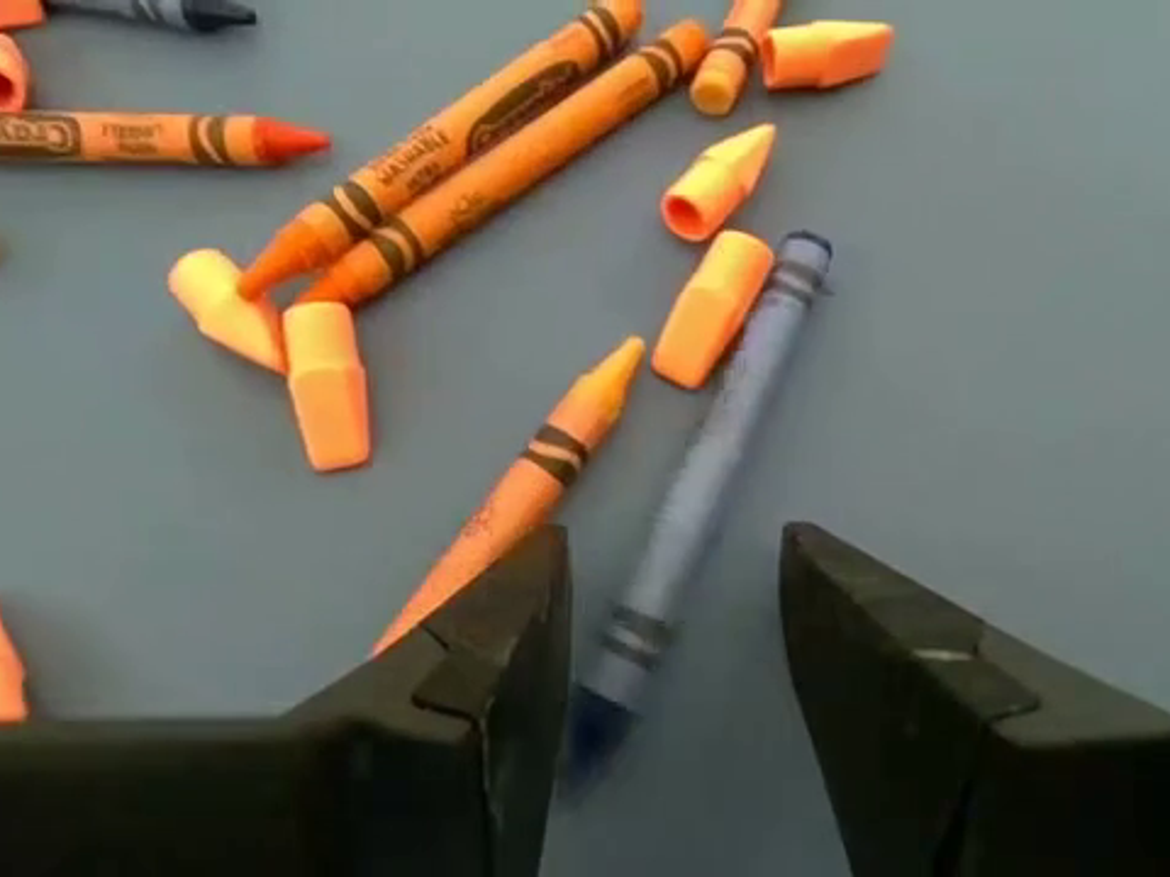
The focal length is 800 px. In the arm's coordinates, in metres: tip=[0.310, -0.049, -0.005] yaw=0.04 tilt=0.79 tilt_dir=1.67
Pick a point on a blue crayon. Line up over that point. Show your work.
Blue crayon: at (710, 476)
Going straight down, the gripper lands at: (679, 576)
Offset right in the image ≈ 0.005 m
Offset up in the image ≈ 0.015 m
Image right, in the arm's axes = (cos(yaw), sin(yaw)) = (cos(0.04), sin(0.04)) = (0.999, 0.040)
Image up, in the arm's axes = (-sin(yaw), cos(yaw)) = (-0.040, 0.999)
Move = offset right · image right + offset up · image up = 0.005 · (0.999, 0.040) + 0.015 · (-0.040, 0.999) = (0.004, 0.015) m
Goal = tip + move = (0.310, -0.049) + (0.004, 0.015) = (0.314, -0.034) m
Distance to move = √(0.004² + 0.015²) = 0.016 m
Lined up before moving (within 0.02 m)? 0.016 < 0.02, so yes
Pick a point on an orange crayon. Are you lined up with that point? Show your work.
Orange crayon: at (537, 476)
Going straight down, the gripper lands at: (679, 576)
Offset right in the image ≈ -0.019 m
Offset up in the image ≈ 0.014 m
Image right, in the arm's axes = (cos(yaw), sin(yaw)) = (cos(0.04), sin(0.04)) = (0.999, 0.040)
Image up, in the arm's axes = (-sin(yaw), cos(yaw)) = (-0.040, 0.999)
Move = offset right · image right + offset up · image up = -0.019 · (0.999, 0.040) + 0.014 · (-0.040, 0.999) = (-0.020, 0.013) m
Goal = tip + move = (0.310, -0.049) + (-0.020, 0.013) = (0.290, -0.036) m
Distance to move = √((-0.020)² + 0.013²) = 0.024 m
Lined up (within 0.02 m)? 0.024 ≥ 0.02, so no
